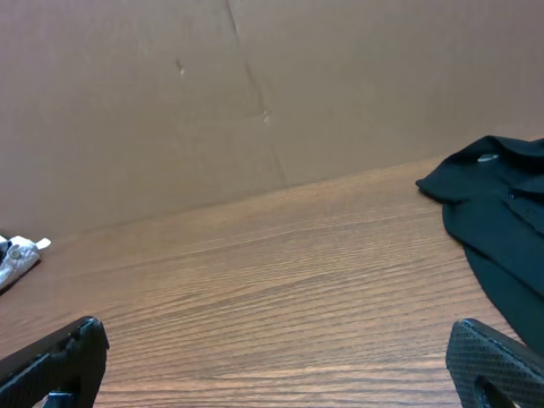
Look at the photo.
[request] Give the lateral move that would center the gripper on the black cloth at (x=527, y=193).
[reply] right 10.5 in
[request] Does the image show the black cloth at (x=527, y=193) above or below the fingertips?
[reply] above
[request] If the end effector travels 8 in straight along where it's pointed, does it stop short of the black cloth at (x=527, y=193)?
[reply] yes
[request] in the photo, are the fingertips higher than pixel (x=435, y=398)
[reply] yes
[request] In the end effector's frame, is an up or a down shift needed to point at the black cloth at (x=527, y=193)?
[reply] down
